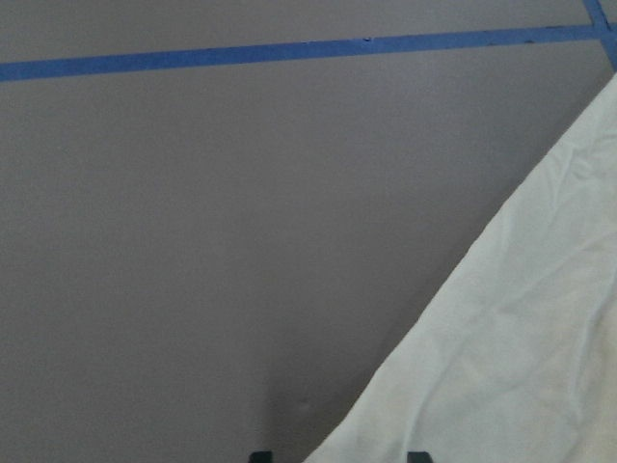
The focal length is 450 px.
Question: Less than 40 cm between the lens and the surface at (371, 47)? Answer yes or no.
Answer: Yes

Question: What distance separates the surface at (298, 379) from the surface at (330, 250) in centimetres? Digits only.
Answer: 5.3

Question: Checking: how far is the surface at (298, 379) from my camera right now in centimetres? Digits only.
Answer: 17.1

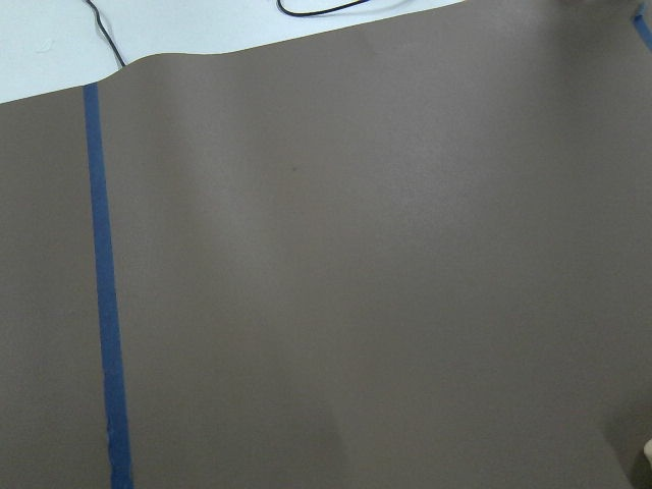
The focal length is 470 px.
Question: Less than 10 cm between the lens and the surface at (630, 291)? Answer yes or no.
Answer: No

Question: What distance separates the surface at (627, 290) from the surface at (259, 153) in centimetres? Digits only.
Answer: 22.7

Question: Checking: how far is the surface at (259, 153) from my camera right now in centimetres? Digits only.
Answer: 30.5

